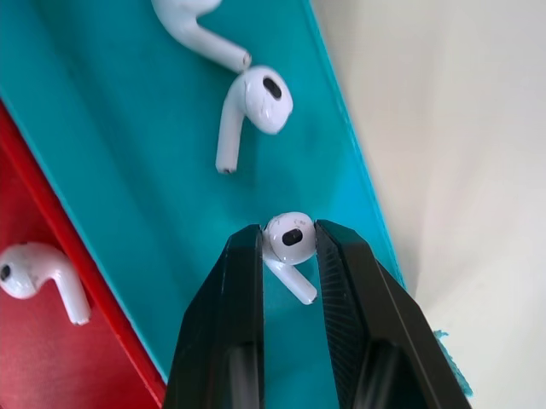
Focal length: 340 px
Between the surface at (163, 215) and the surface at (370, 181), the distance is 7.6 cm.
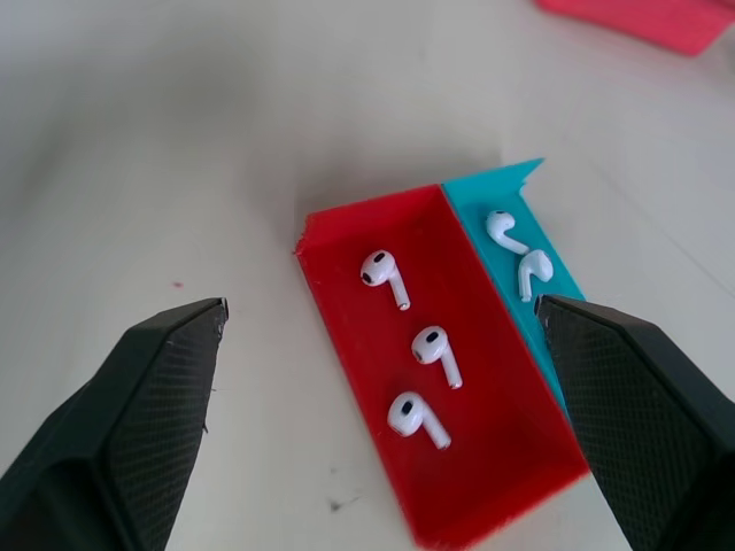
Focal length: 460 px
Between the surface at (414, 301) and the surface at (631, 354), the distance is 18.9 cm.
